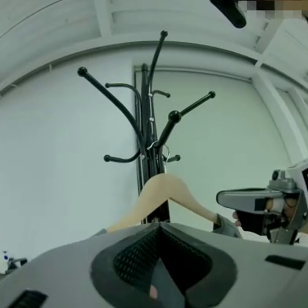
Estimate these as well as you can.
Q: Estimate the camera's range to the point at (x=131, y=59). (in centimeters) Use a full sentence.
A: The point at (x=131, y=59) has a depth from the camera of 111.8 cm.
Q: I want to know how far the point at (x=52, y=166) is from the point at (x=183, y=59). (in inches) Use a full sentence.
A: The Euclidean distance from the point at (x=52, y=166) to the point at (x=183, y=59) measures 62.5 in.
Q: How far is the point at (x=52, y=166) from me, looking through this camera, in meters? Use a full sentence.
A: Relative to the camera, the point at (x=52, y=166) sits at a depth of 0.609 m.
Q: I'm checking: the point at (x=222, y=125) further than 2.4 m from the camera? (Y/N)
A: N
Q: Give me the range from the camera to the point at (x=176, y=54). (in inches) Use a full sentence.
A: The camera is separated from the point at (x=176, y=54) by 43.9 in.
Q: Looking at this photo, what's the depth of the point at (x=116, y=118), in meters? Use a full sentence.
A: The distance between the lens and the point at (x=116, y=118) is 0.738 m.
